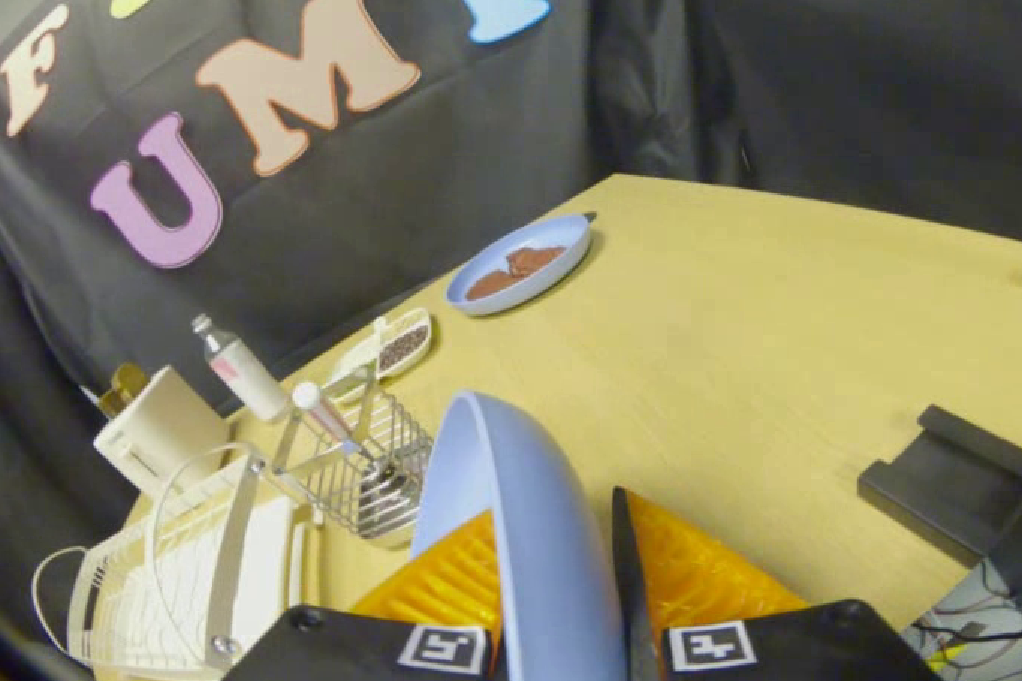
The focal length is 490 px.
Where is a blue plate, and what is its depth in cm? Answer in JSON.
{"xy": [554, 225], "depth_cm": 66.7}
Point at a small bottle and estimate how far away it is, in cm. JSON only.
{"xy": [229, 356], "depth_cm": 54.6}
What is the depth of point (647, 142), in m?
0.916
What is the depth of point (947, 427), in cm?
17.6
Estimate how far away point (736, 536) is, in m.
0.205
